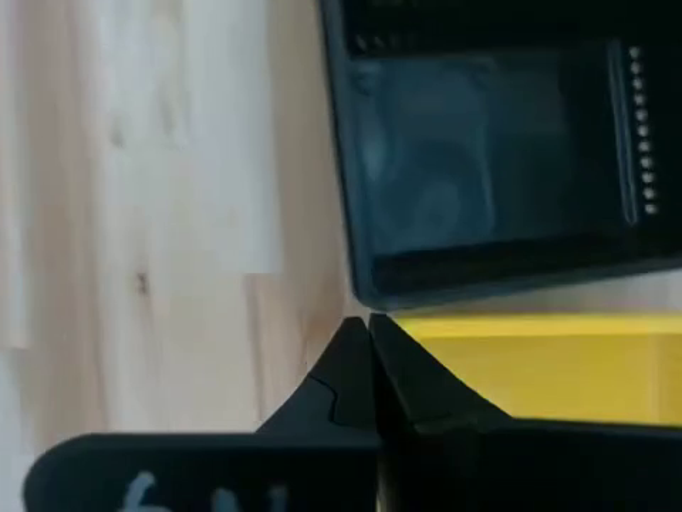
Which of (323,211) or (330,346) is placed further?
(323,211)

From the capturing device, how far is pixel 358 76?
0.780ft

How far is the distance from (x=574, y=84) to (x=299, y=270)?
0.181 m

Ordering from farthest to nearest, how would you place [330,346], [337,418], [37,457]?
[37,457], [330,346], [337,418]

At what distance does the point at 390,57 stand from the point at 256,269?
0.425 ft

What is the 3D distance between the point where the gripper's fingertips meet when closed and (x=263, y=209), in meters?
0.148

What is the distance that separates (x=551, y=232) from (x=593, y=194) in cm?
3.3

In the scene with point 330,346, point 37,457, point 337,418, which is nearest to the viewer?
point 337,418

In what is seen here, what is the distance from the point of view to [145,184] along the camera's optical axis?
0.232 meters

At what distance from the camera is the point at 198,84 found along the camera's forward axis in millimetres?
238

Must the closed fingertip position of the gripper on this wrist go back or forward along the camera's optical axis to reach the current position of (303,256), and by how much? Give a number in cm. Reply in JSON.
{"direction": "forward", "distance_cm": 13.8}

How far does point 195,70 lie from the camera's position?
238 millimetres

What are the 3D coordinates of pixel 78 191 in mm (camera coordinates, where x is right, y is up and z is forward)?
(-133, 33, 225)

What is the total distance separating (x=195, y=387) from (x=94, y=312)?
64mm

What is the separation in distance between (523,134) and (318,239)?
124 mm

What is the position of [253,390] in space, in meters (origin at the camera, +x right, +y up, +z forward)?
(-0.047, -0.071, 0.241)

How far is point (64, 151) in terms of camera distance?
22.4 cm

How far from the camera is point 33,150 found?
0.221 m

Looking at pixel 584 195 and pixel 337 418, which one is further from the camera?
pixel 584 195

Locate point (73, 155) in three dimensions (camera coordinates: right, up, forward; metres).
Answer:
(-0.136, 0.051, 0.225)

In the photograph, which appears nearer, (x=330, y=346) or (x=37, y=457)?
(x=330, y=346)

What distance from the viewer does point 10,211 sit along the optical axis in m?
0.219

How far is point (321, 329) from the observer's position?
24.9 centimetres

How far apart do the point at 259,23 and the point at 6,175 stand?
151 millimetres

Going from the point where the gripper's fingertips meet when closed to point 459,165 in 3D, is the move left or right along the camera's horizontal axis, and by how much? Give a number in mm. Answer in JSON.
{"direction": "right", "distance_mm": 58}

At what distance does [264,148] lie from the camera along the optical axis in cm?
24.4

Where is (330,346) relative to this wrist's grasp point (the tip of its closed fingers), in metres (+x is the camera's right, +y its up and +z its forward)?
(-0.006, 0.002, -0.023)
